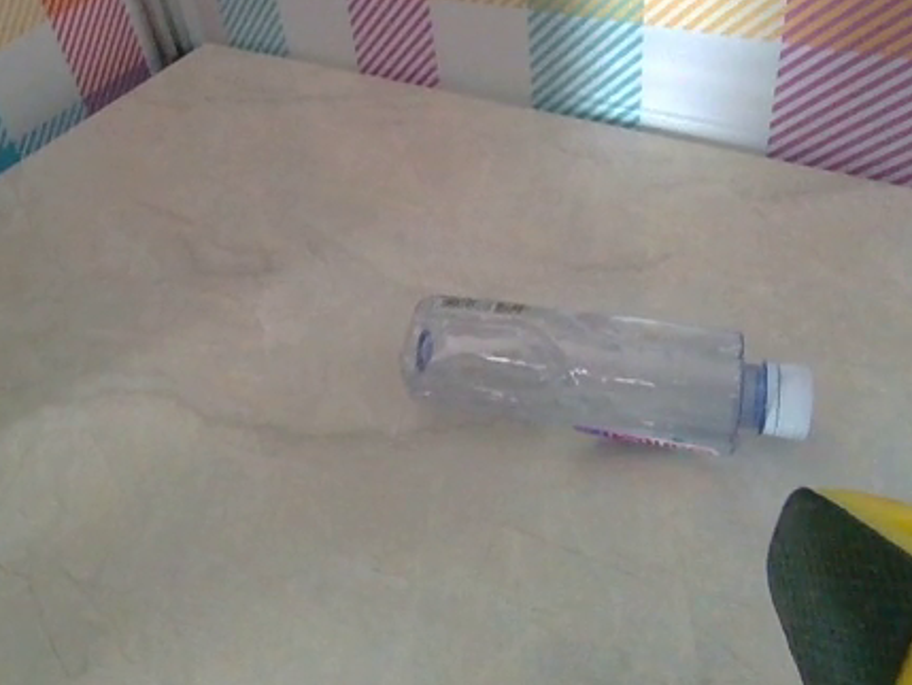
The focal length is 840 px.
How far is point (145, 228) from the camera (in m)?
0.623
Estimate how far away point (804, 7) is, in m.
0.489
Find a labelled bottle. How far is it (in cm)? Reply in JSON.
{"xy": [626, 379], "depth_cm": 37.6}
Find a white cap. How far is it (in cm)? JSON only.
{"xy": [787, 379], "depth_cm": 35.8}
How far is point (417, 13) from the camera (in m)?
0.679
